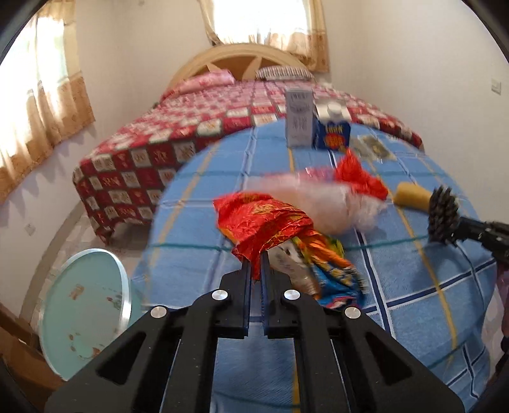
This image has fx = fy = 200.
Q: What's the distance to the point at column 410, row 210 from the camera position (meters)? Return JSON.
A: {"estimate_m": 0.226}
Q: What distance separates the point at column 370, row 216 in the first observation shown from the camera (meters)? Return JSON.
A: {"estimate_m": 0.184}
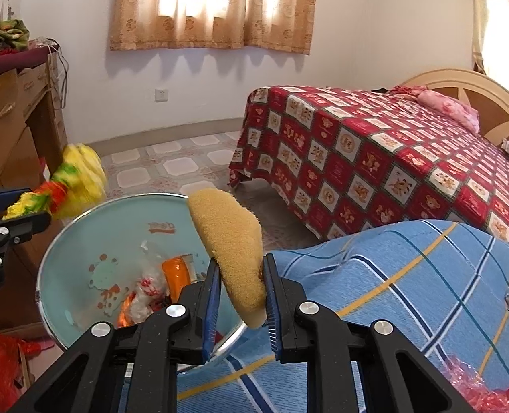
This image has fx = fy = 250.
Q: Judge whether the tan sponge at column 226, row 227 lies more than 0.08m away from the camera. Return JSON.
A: {"estimate": true}
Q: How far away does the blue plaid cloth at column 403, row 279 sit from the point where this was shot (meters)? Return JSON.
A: {"estimate_m": 0.210}
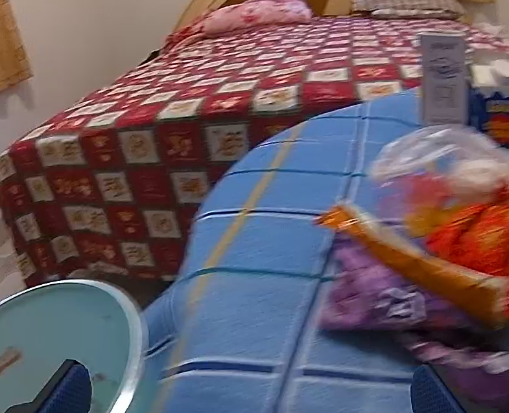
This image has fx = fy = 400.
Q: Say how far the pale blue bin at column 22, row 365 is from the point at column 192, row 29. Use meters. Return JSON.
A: {"estimate_m": 2.222}
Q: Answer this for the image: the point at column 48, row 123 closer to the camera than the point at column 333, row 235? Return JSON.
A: {"estimate": false}
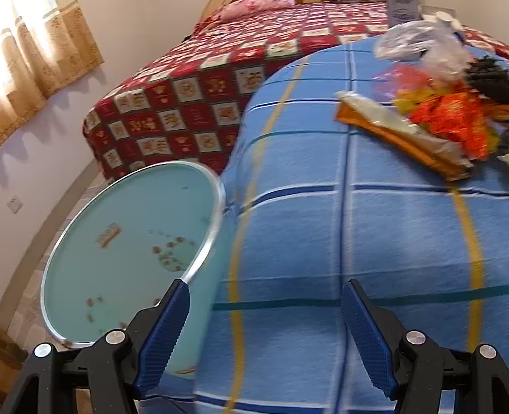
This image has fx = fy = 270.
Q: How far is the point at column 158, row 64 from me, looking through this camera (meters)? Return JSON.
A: {"estimate_m": 1.003}
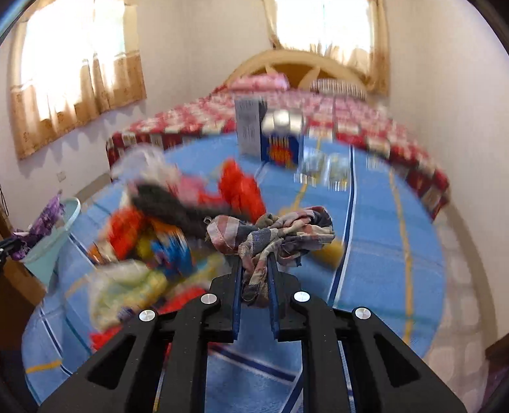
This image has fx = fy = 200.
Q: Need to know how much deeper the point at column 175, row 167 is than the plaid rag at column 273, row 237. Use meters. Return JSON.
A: {"estimate_m": 0.100}
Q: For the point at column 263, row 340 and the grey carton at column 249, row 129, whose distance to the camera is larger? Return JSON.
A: {"estimate": "grey carton at column 249, row 129"}
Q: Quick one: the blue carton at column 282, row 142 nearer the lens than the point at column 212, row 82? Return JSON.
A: {"estimate": true}
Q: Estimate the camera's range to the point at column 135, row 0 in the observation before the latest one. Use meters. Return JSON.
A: {"estimate_m": 1.972}
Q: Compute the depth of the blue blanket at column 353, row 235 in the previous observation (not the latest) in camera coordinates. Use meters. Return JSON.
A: {"estimate_m": 0.154}
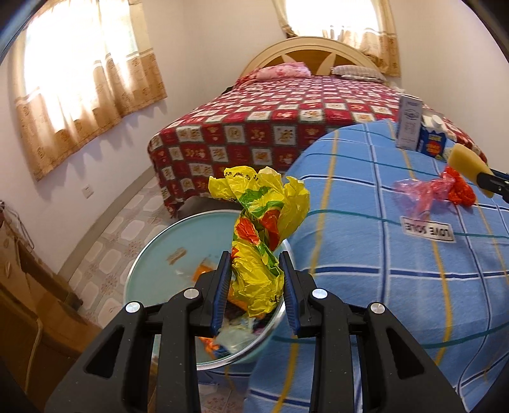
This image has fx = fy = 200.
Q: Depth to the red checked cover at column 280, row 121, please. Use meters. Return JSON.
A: {"estimate_m": 0.649}
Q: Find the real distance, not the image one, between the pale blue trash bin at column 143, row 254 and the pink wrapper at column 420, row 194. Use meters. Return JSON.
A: {"estimate_m": 0.399}
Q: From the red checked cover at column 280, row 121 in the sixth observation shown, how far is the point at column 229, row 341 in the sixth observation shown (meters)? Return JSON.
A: {"estimate_m": 0.668}
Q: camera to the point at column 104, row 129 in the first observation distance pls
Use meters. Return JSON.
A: {"estimate_m": 1.628}
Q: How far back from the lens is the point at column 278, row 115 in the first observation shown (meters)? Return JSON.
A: {"estimate_m": 0.621}
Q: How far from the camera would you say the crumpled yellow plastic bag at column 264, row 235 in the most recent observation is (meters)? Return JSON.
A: {"estimate_m": 0.121}
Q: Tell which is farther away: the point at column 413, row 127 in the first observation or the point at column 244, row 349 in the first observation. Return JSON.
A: {"estimate": "point at column 413, row 127 in the first observation"}
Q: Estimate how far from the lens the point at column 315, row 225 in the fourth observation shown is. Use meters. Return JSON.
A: {"estimate_m": 0.170}
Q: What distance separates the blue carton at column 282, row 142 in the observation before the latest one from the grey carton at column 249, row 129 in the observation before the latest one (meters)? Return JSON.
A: {"estimate_m": 0.075}
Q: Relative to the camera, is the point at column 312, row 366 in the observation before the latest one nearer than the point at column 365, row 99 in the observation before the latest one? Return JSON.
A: {"estimate": true}
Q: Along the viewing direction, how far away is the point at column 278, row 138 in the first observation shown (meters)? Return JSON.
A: {"estimate_m": 0.432}
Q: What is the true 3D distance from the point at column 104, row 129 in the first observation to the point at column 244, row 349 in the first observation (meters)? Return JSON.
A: {"estimate_m": 2.509}
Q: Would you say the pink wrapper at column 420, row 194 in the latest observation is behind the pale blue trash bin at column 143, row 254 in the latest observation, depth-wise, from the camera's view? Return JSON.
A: {"estimate": false}
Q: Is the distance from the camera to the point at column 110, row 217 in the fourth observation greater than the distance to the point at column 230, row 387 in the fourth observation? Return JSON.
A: {"estimate": true}
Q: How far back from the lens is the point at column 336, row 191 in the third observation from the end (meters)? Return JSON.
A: {"estimate_m": 0.178}
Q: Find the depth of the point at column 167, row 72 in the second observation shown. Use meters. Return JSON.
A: {"estimate_m": 1.371}
